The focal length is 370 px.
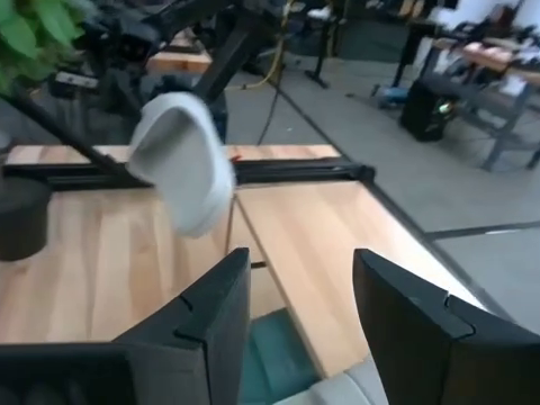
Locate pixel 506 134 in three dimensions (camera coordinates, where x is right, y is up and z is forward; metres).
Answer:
(2.003, 0.575, 3.039)

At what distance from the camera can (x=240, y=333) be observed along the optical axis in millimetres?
83

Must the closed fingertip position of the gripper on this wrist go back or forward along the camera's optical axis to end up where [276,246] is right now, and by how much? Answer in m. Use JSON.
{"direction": "forward", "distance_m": 0.299}

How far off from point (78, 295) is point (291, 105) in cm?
363.6

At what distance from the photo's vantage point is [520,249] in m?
2.243

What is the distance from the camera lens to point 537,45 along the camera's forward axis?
3.067 metres

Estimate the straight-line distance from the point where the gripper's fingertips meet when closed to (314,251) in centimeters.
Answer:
30.6

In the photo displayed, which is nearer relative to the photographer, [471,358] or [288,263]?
[471,358]

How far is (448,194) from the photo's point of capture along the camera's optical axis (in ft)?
8.925

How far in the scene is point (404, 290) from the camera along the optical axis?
7.8 centimetres

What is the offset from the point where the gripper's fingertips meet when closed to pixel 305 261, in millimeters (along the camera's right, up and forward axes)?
(26, -46, 285)

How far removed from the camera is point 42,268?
52.3 cm

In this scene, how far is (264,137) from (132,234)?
257.9 cm

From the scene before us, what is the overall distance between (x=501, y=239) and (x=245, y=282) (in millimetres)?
2685

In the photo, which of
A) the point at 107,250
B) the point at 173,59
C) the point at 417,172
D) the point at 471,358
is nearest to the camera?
the point at 471,358

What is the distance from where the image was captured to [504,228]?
7.935 ft

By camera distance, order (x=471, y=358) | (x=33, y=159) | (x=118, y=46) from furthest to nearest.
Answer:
(x=33, y=159)
(x=118, y=46)
(x=471, y=358)

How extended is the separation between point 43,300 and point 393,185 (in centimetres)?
257.2

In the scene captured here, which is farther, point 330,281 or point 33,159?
point 33,159

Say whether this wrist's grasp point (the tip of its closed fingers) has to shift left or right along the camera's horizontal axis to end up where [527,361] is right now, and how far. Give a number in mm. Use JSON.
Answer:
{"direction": "right", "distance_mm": 20}

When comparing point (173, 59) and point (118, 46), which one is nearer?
point (118, 46)

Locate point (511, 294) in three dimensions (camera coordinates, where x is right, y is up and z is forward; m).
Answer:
(1.268, -0.482, 1.891)

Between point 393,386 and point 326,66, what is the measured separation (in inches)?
211.78

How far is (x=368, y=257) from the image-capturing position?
99 mm

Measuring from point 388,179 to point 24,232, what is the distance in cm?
260.8

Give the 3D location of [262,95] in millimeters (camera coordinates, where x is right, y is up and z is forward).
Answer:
(-78, 1187, 4045)

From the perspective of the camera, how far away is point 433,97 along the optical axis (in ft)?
10.986
